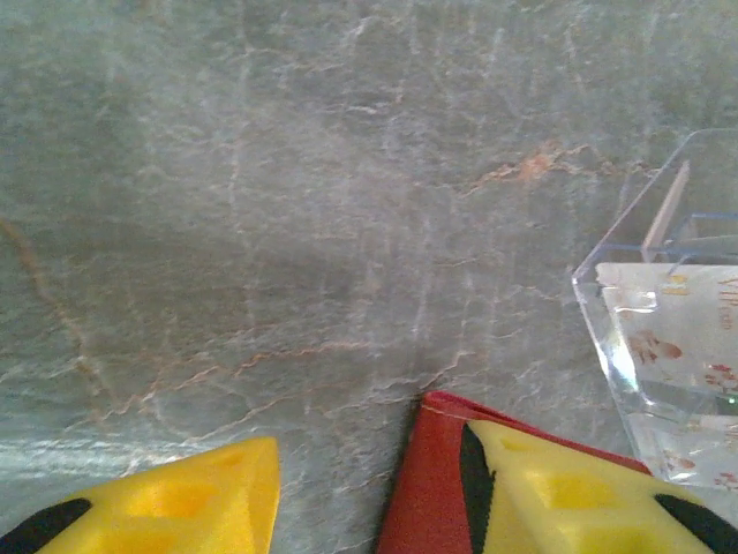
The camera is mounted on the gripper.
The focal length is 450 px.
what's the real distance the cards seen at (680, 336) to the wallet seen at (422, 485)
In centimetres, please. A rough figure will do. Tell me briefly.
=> Looks like 14 centimeters.
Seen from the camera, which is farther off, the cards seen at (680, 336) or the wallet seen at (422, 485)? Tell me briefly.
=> the cards
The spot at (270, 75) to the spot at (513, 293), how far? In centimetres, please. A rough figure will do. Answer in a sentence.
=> I get 12 centimeters.
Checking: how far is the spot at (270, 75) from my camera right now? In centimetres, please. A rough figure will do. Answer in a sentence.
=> That's 10 centimeters.
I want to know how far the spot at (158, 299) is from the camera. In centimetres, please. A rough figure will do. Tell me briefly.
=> Somewhere near 10 centimeters.
